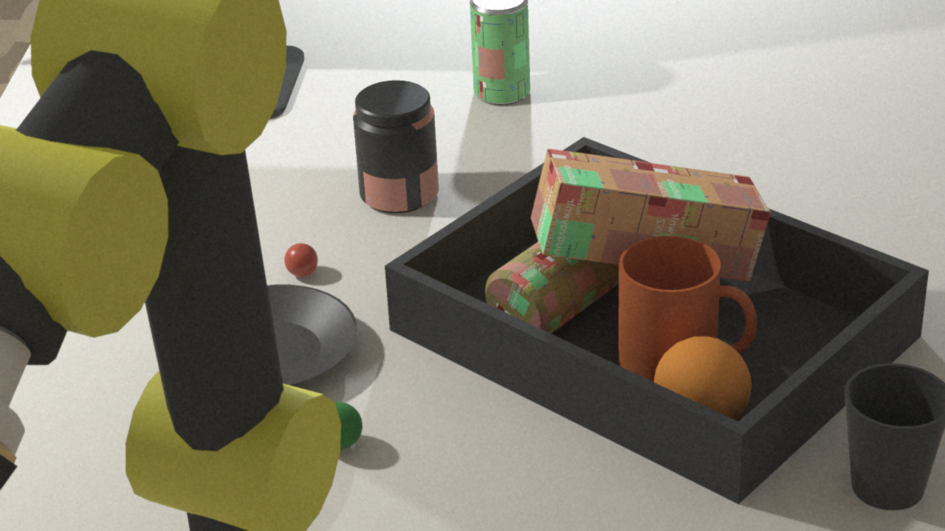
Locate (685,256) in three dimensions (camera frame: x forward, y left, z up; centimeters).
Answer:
(167.9, -19.4, 0.8)

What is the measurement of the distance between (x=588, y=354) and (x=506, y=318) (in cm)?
9.0

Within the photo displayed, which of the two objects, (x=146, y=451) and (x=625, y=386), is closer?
(x=146, y=451)

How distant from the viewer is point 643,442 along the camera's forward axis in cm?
158.2

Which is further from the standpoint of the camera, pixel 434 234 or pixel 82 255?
pixel 434 234

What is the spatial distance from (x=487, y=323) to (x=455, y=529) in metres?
0.213

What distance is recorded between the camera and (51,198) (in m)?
1.005

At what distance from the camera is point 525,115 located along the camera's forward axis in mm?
2094

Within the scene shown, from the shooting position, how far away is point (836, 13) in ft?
7.460

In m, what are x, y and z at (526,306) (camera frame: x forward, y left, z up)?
(1.692, -0.050, -0.038)

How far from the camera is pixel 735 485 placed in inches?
60.15

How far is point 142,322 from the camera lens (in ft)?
5.865

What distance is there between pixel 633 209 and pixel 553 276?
9.9 cm

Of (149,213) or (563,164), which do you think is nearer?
(149,213)

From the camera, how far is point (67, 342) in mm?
1765

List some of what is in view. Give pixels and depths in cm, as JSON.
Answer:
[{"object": "can", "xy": [500, 50], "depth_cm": 207.2}, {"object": "mug", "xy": [671, 310], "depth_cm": 161.2}]

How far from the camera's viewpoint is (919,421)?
1536 mm
